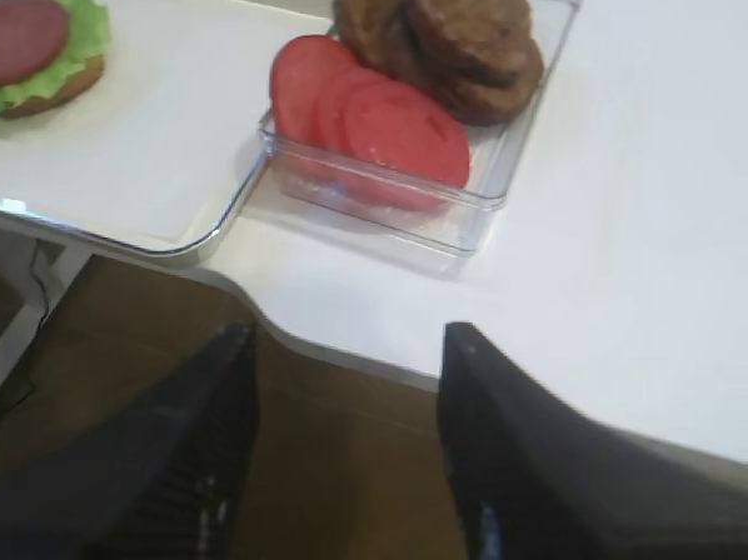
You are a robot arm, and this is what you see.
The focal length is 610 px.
Query: How far in front of the tool tip does the round red slice at (10,38) sit along the gripper's pointing direction, ignoring sideways offset in mm? No need to be exact. Just the number.
Result: 310
Query: My hand camera: how far up or down to the round red slice at (10,38) from my aim in mm? No need to be exact. Just the number. Use signs: + is up.
Result: 44
Query: How far left/right must the TCP travel to sit in line with the round red slice at (10,38) in mm? No need to be exact. Just the number. Count right as positive.
Result: -215
